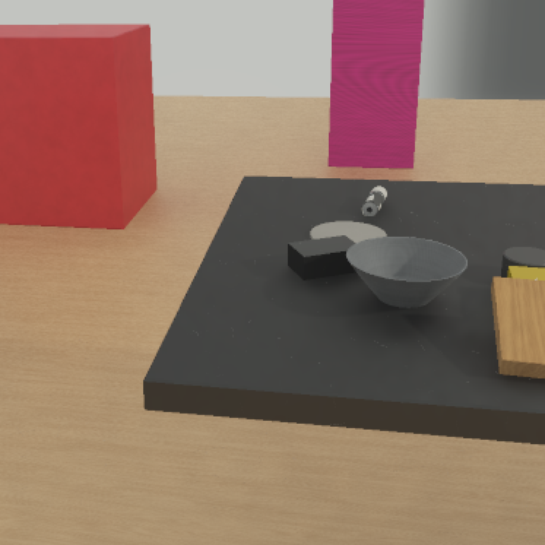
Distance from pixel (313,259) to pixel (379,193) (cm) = 25
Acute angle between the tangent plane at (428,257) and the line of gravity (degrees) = 37
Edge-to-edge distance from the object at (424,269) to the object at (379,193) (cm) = 18
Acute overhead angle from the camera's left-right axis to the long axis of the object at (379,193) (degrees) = 73
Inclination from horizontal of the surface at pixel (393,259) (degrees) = 52
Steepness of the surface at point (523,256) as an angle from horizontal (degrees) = 2
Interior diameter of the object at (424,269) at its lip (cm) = 11
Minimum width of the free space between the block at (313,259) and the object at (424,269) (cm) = 2
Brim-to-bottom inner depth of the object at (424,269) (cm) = 3
